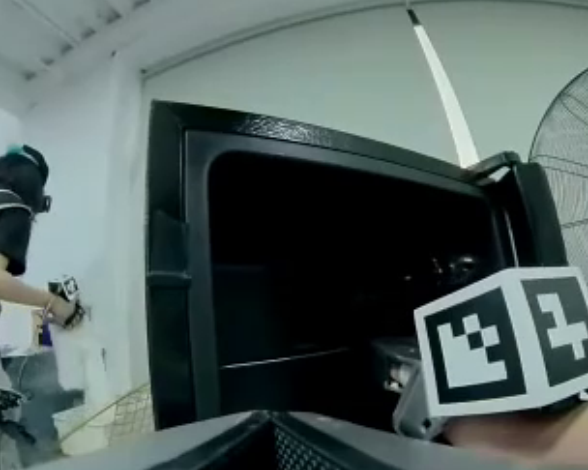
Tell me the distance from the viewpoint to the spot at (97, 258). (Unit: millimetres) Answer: around 1302 mm
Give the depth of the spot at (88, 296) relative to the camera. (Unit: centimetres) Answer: around 126.6 cm
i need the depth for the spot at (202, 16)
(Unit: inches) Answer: around 61.4 in
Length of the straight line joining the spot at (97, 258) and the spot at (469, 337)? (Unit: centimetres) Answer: around 160.2 cm
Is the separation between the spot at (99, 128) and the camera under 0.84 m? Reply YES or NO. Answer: NO
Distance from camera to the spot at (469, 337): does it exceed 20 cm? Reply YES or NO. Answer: NO
